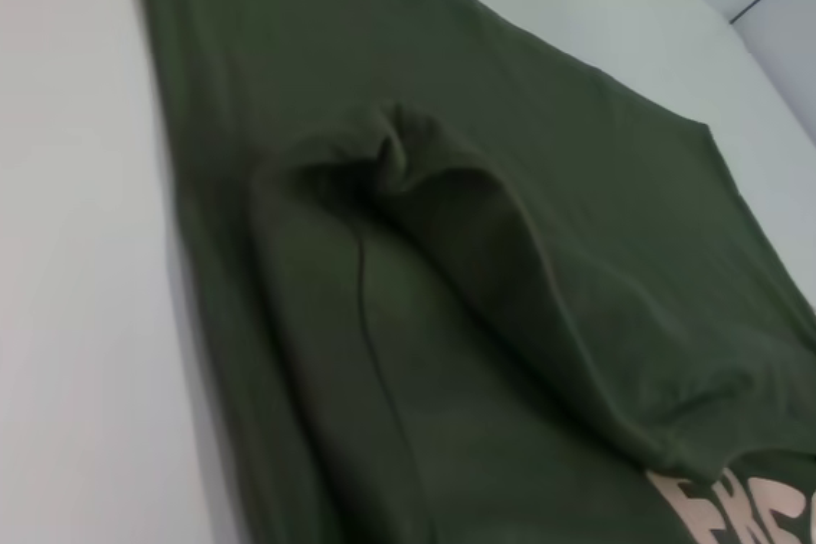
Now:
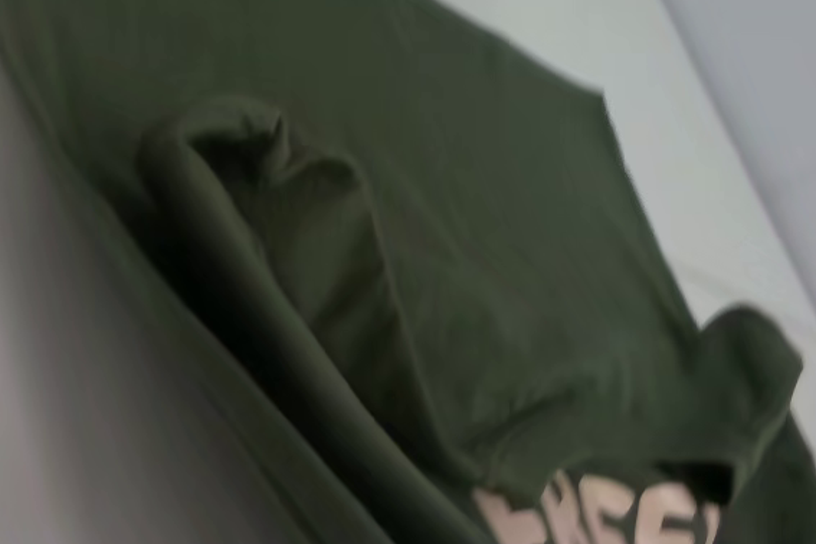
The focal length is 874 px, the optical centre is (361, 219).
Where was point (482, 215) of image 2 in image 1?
[610, 228]
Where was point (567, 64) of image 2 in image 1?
[669, 102]
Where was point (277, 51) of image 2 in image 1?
[407, 76]
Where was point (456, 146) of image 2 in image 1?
[577, 166]
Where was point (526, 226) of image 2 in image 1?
[652, 241]
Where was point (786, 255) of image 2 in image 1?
out of view
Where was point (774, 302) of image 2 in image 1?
out of view
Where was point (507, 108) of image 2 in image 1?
[618, 136]
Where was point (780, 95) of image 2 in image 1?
out of view
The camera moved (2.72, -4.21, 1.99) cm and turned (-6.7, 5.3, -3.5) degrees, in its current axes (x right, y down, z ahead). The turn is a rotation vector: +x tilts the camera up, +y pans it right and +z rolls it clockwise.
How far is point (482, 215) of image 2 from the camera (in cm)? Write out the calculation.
Same point in image 1: (610, 228)
Lens distortion: small
With the camera's turn undone = (610, 228) rotated by (6.7, -5.3, 3.5) degrees = (528, 139)
Shift in y = 139 − 215 = -76 px
Pixels from centre = 139 − 219 = -80 px
Depth = (focal length × move down − pixels from centre × move ahead) ÷ shift = (874 × (-4.21) − (-80) × 1.99) ÷ (-76) = (-3679.54 − (-159.2)) ÷ (-76) = -3520.34 ÷ (-76) = 46.3 cm
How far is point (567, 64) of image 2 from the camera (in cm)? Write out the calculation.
Same point in image 1: (669, 102)
Lens distortion: small
With the camera's turn undone = (669, 102) rotated by (6.7, -5.3, 3.5) degrees = (596, 17)
Shift in y = 17 − 64 = -47 px
Pixels from centre = 17 − 219 = -202 px
Depth = (focal length × move down − pixels from centre × move ahead) ÷ shift = (874 × (-4.21) − (-202) × 1.99) ÷ (-47) = (-3679.54 − (-401.98)) ÷ (-47) = -3277.56 ÷ (-47) = 69.7 cm
